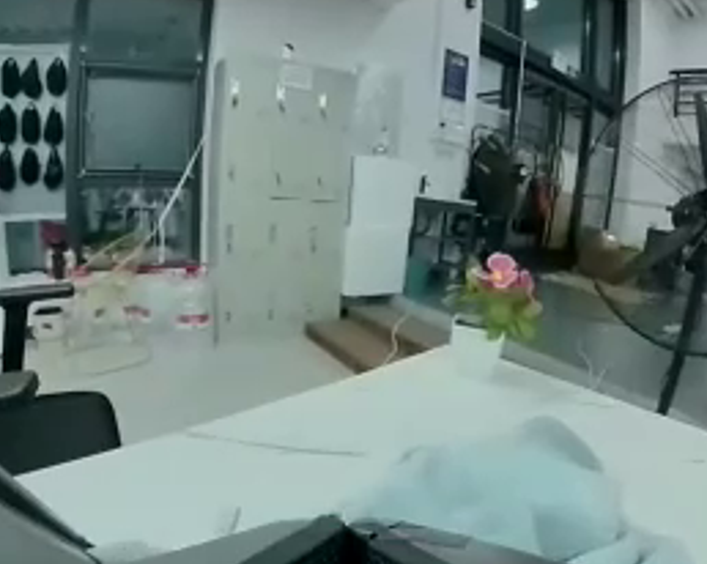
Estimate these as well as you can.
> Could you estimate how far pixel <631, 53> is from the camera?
About 5176 millimeters.
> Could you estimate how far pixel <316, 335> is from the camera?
About 2740 millimeters.
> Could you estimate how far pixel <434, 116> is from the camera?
About 3545 millimeters.
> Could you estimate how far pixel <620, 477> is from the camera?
About 314 millimeters.
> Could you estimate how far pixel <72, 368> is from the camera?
About 2037 millimeters.
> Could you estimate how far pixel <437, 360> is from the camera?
About 575 millimeters.
